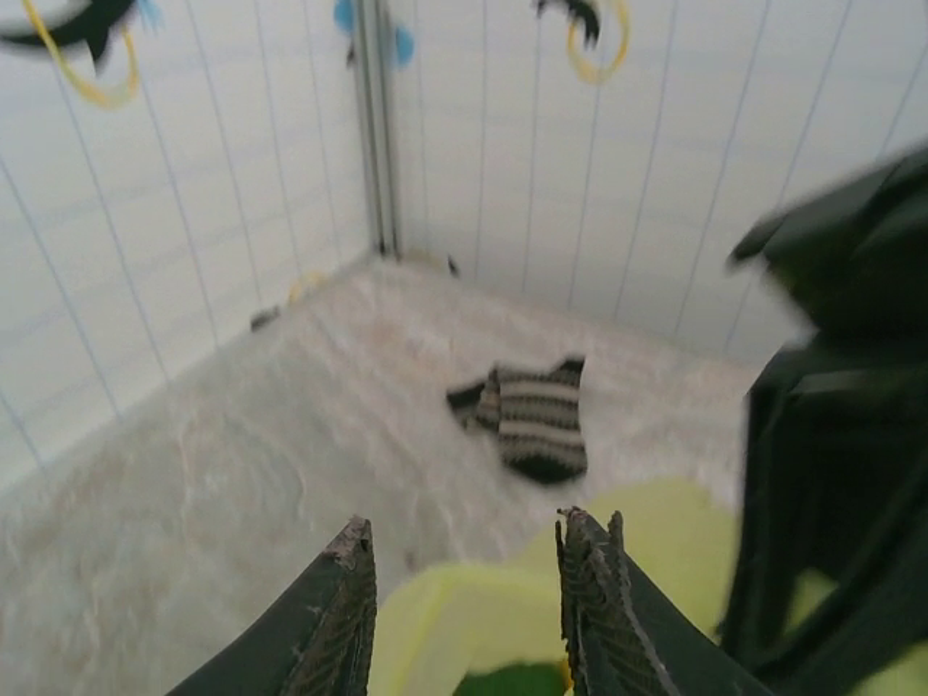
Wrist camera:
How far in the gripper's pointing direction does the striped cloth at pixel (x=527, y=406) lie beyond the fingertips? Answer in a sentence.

Only counting the approach direction, the striped cloth at pixel (x=527, y=406) is forward of the fingertip plane by 38.5 cm.

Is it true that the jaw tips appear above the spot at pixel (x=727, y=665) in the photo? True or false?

True.

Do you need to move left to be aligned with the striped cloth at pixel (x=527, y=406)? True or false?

false

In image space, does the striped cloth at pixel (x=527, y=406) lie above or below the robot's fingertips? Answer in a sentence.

The striped cloth at pixel (x=527, y=406) appears above the robot's fingertips in the photo.

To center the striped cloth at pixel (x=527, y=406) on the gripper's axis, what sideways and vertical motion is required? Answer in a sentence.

Move the gripper 5.8 cm to the right and 22.2 cm down.

